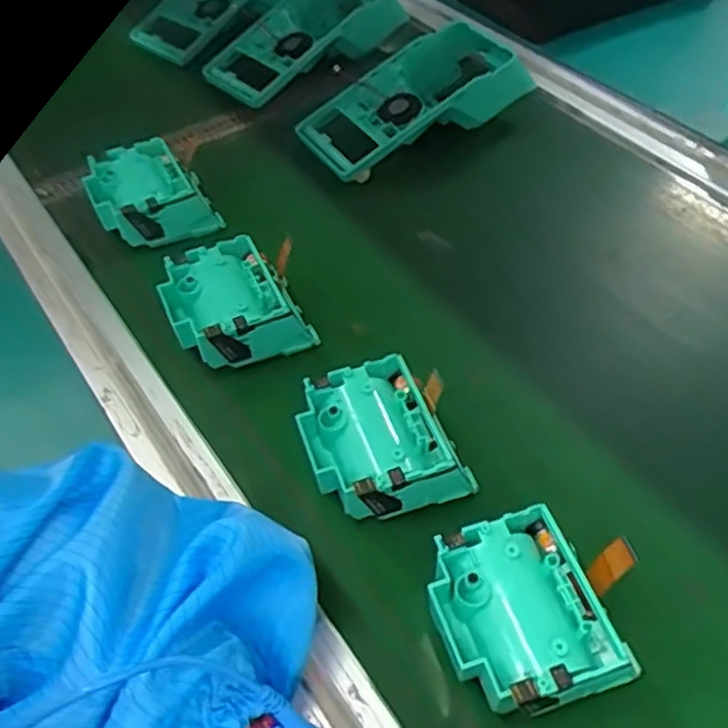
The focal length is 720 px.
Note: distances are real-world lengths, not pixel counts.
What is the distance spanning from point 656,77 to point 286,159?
431 mm

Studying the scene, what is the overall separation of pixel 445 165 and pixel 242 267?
0.216 m

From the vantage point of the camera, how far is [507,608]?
299 mm

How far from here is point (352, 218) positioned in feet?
2.008

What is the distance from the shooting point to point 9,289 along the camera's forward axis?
0.504 m

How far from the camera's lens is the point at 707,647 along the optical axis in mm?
327

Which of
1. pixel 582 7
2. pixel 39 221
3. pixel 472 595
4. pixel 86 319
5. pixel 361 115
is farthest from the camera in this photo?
pixel 582 7

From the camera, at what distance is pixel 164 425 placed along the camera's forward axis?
1.343ft

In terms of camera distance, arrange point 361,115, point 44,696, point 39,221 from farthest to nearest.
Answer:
1. point 361,115
2. point 39,221
3. point 44,696

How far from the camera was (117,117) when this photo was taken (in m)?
0.804

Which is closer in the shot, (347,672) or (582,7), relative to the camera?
(347,672)

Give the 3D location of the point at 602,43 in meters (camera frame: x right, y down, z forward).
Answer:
(0.234, -0.314, 0.706)

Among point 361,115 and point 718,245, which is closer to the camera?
point 718,245

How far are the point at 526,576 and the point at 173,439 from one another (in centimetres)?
20.6

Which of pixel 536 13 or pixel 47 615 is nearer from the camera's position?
pixel 47 615

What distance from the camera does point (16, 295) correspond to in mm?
501

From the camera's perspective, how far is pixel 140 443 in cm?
40.9

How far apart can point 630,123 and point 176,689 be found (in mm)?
536

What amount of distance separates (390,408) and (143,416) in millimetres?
149

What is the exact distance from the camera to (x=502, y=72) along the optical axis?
0.567 meters

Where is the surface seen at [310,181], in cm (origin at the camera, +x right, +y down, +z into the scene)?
(-4.5, -15.2, 60.0)

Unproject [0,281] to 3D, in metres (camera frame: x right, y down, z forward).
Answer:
(-0.257, -0.058, 0.508)

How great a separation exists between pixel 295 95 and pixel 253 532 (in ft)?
1.615
